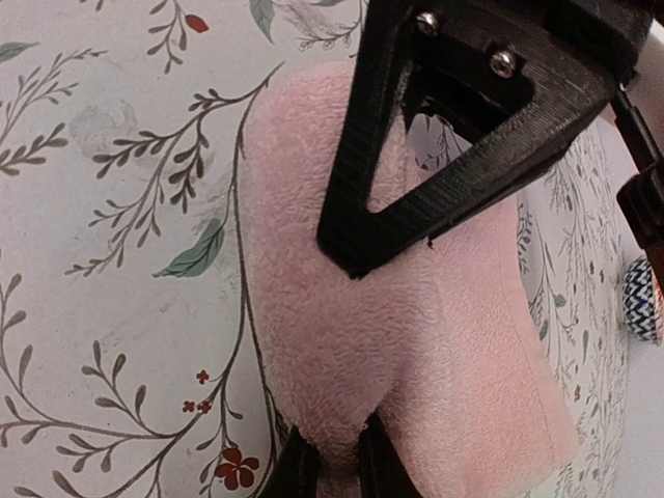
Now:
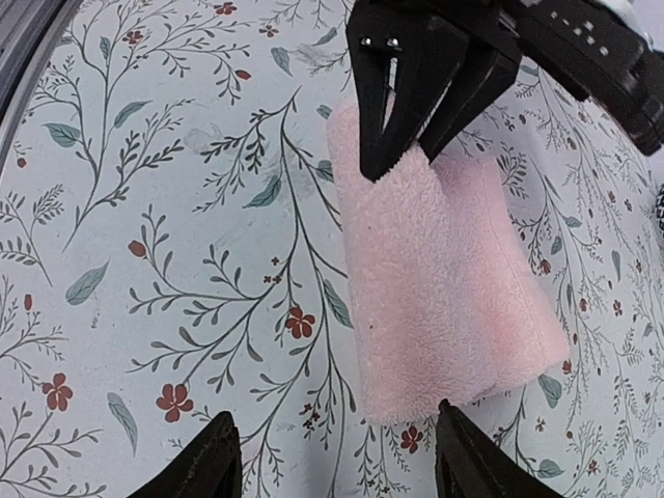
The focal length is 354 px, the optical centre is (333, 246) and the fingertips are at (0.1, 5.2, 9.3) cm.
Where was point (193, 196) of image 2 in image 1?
[70, 243]
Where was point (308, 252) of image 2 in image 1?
[257, 364]
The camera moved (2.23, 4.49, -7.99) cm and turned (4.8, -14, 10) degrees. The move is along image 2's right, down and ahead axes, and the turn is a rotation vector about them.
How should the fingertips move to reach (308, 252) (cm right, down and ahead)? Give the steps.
Match in image 1: (257, 364)
Lens distortion: small
Without the rotation = (257, 364) rotated by (-4.8, 14, -10) degrees = (368, 400)
Shift in y = 400 - 252 = 148 px
Pixels from centre = 400 - 246 = 154 px
Depth = (focal length * move down - pixels from centre * move ahead) / shift = (354 * 4.49 - 154 * (-7.99)) / 148 = (1589.46 - (-1230.46)) / 148 = 2819.92 / 148 = 19.1 cm
Right of the camera = (x - centre x) * depth / focal length = (308 - 333) * 19.1 / 354 = -1.3 cm
Down from the camera = (y - centre y) * depth / focal length = (252 - 246) * 19.1 / 354 = 0.3 cm
From the fingertips = (right, down, depth) - fingertips = (-1.3, 0.3, 19.1) - (0.1, 5.2, 9.3) = (-1.4, -4.9, 9.8) cm
Is that point where the fingertips would close? no
